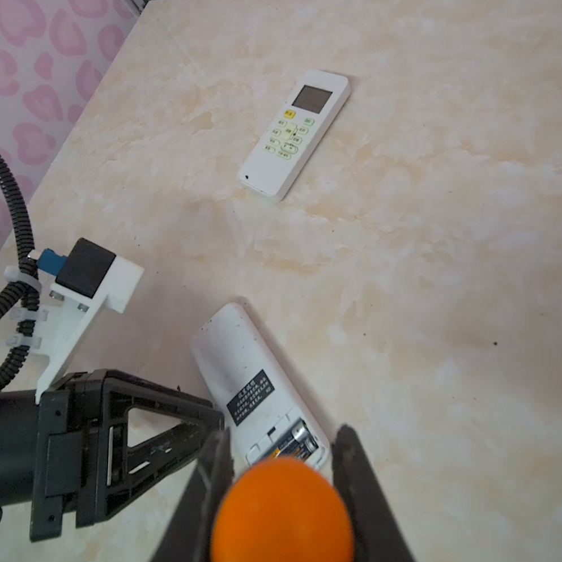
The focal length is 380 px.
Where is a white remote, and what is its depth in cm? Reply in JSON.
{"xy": [275, 162], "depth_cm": 35.6}
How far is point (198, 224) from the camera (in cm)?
39.0
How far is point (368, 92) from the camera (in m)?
0.36
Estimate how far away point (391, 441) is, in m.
0.24
